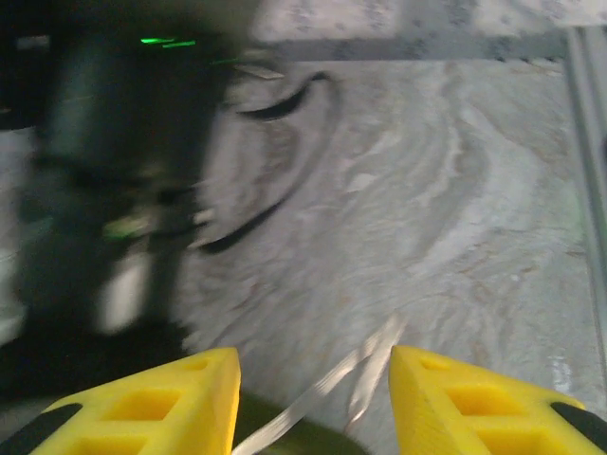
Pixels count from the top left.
Of point (555, 300) and point (387, 43), the camera is closer to point (555, 300).
The range from the camera to point (76, 397) is 7 cm.
Along the camera's viewing axis, point (18, 296) is 12 cm out.
Point (204, 48) appears at a camera distance of 11 cm.
Point (76, 397) and point (466, 138) are 42 cm apart.
From where the picture was taken, point (466, 138) is about 40 cm away.
From the lens, point (241, 175) is about 43 cm away.
The vector from point (18, 296) to point (241, 175) has a length of 33 cm.
